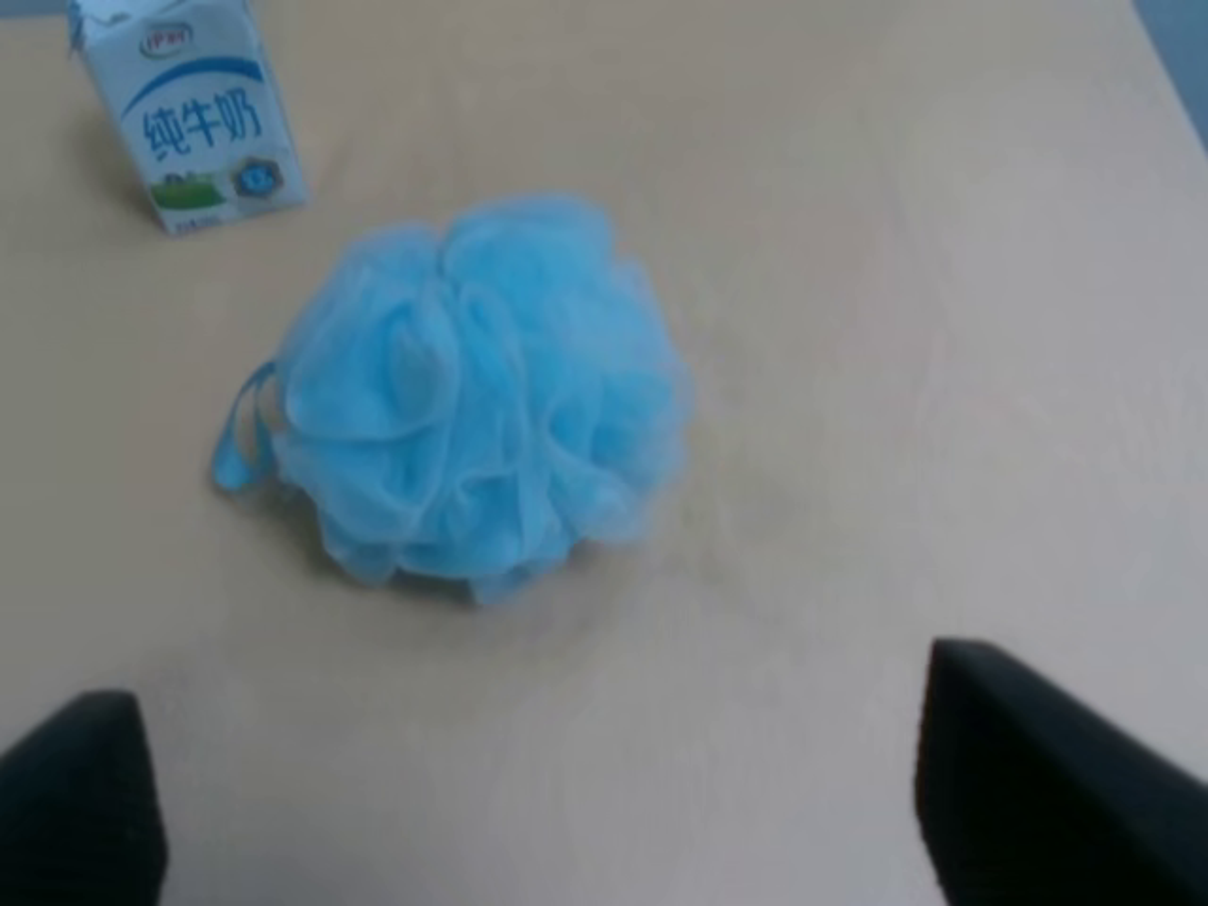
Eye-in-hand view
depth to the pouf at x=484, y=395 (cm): 34.1
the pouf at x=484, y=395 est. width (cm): 12.4
